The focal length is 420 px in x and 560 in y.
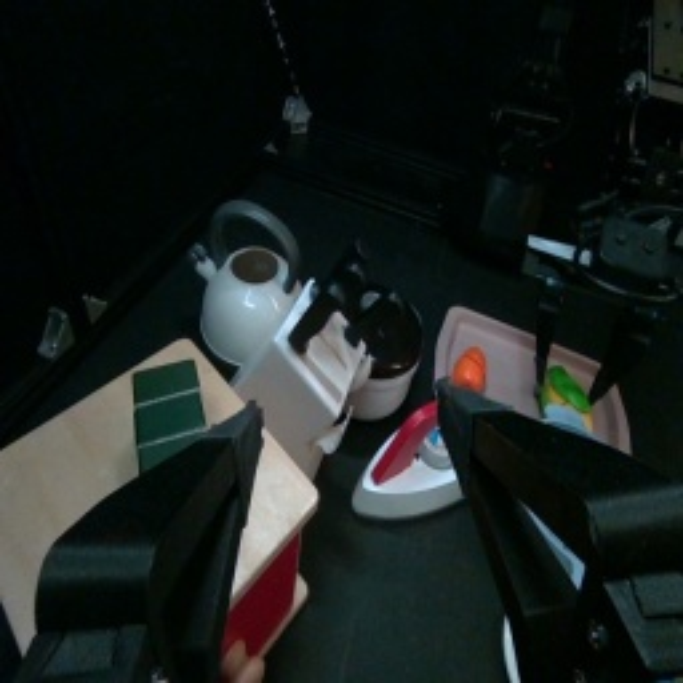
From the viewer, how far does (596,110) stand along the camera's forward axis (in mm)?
611

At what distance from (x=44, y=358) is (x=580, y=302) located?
0.63m

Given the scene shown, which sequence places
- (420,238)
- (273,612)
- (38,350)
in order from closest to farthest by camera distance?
(273,612), (38,350), (420,238)

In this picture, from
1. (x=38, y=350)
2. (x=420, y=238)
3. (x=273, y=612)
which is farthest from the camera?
(x=420, y=238)

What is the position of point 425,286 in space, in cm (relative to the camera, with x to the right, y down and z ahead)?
(10.6, -5.6, 53.6)

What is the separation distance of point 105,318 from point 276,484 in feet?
0.98

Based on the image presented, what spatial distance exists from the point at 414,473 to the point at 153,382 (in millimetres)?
214

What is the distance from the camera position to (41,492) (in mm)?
223

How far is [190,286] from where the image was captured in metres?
0.49

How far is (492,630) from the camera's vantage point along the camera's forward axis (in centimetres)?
31.1

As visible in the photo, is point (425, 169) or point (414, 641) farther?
point (425, 169)

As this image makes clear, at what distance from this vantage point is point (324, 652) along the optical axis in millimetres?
290

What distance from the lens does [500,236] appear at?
551mm

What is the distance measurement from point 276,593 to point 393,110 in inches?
23.61

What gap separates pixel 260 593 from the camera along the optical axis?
233 mm

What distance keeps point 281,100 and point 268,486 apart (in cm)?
58.7

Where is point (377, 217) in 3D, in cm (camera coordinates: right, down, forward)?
(5.1, -14.0, 61.4)

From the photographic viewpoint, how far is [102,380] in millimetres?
405

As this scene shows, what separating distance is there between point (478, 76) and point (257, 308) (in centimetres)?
45.0

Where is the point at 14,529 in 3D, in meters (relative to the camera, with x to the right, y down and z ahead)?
(-0.167, 0.071, 0.211)

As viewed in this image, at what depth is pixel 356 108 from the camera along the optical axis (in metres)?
0.70

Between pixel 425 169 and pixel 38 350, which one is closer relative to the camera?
pixel 38 350

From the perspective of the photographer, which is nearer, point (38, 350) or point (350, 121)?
point (38, 350)
